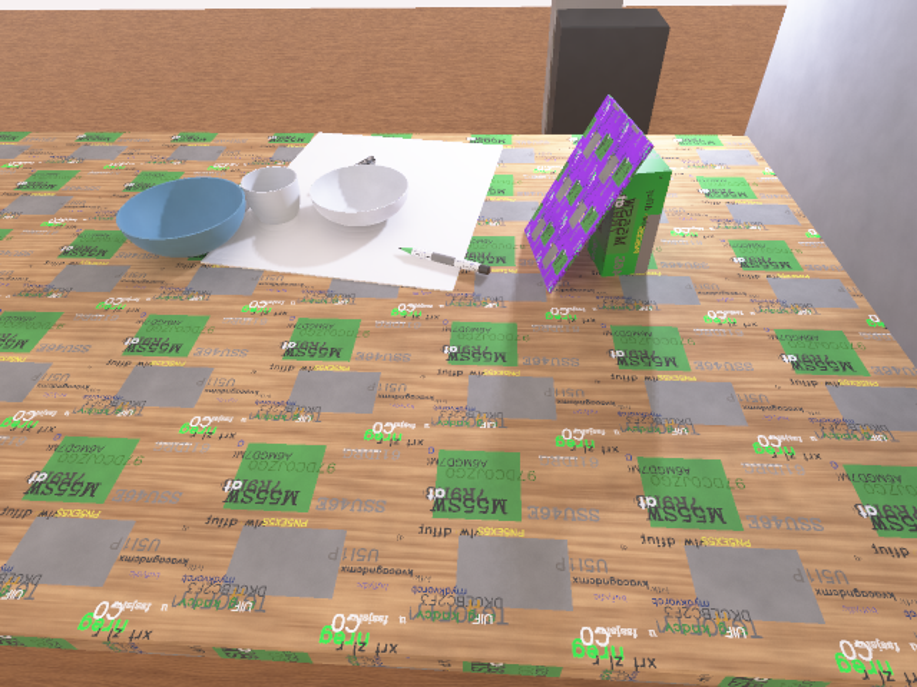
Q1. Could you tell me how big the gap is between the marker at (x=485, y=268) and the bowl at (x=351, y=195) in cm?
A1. 5.4

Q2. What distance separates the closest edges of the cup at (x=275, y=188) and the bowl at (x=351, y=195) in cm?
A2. 1.9

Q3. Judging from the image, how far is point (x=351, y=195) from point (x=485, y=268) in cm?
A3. 29.0

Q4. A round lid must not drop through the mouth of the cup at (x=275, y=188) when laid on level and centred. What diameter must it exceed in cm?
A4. 7.9

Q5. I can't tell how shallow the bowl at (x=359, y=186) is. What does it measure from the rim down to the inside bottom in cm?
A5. 4.5

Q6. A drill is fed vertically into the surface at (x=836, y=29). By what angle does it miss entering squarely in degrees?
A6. 90

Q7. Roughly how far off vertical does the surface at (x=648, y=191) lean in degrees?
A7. 0

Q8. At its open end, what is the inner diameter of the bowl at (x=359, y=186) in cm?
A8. 14.5

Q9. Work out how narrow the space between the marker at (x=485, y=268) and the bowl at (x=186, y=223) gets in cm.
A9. 22.3

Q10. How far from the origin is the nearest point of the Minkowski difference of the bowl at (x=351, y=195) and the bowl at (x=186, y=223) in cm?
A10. 9.0

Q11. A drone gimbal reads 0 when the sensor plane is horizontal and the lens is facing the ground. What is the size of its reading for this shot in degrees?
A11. 47

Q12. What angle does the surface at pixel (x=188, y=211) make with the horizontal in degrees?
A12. 43

